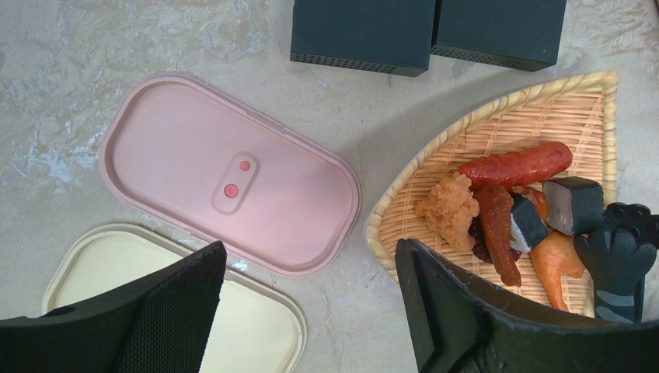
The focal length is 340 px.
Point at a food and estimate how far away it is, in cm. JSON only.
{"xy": [447, 209], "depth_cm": 22.3}
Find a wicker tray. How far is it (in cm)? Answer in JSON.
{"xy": [561, 110], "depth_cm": 25.7}
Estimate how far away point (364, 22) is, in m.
0.231
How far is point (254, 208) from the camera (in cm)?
25.2
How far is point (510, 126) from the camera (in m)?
0.259
